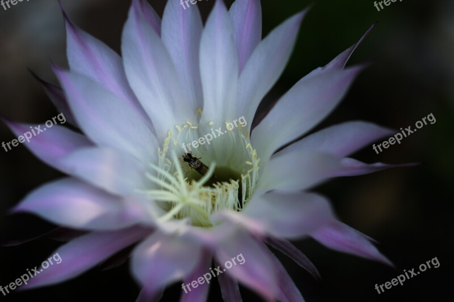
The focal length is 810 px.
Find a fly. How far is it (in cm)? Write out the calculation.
Position in the image: (197, 164)
Edges: (183, 154), (215, 179)
Apparent size = sqrt((215 - 183)**2 + (179 - 154)**2) = 41 px
True size ~ 1.1 cm
Distance = focal length * true size / apparent size = 810 * 1.1 / 41 = 21.7 cm
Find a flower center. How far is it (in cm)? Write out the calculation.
Position in the image: (204, 173)
Edges: (150, 198), (255, 150)
Apparent size = sqrt((255 - 150)**2 + (198 - 150)**2) = 115 px
True size ~ 3.0 cm
Distance = focal length * true size / apparent size = 810 * 3.0 / 115 = 21.1 cm
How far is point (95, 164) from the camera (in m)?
0.18
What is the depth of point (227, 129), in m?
0.21
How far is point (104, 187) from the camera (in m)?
0.18
